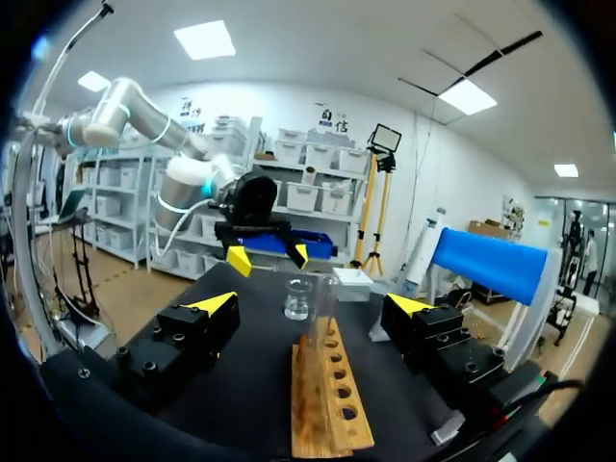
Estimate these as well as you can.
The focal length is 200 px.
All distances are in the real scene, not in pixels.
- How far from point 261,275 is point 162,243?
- about 223.2 centimeters
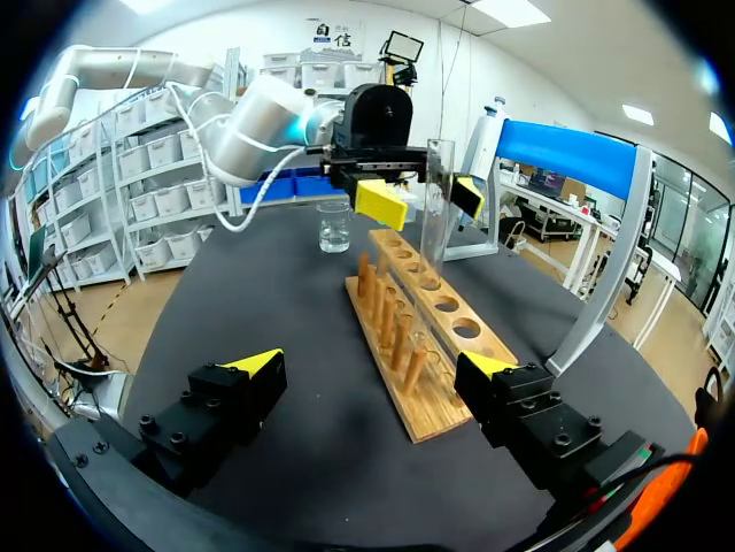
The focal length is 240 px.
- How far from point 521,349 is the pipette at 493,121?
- about 31.8 centimeters
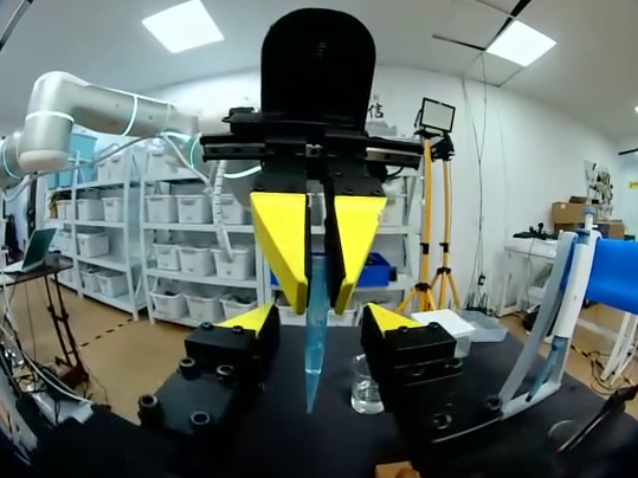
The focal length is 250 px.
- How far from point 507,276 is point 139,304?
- about 380.9 centimeters
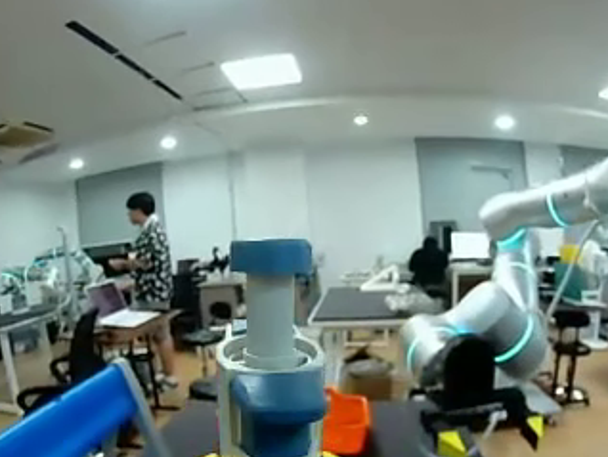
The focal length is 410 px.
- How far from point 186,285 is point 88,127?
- about 218.0 centimeters
